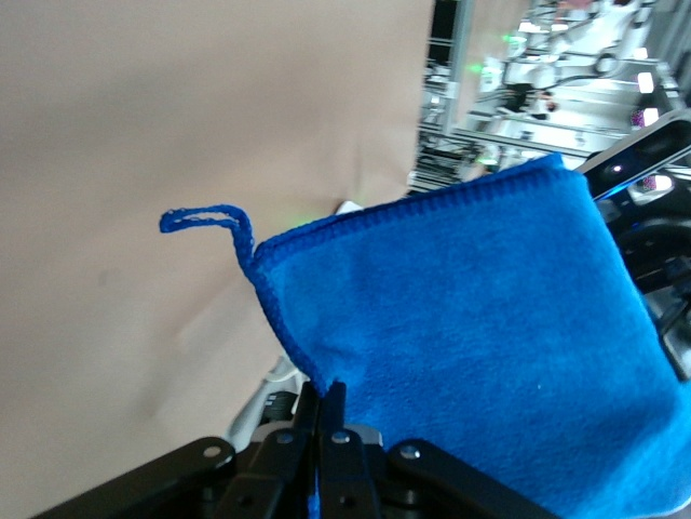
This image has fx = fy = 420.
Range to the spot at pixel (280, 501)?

8.9 centimeters

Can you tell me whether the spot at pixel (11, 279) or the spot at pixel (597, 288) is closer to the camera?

The spot at pixel (597, 288)

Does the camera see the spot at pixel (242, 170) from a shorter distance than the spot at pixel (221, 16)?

No

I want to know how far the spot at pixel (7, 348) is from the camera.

43.6 centimeters

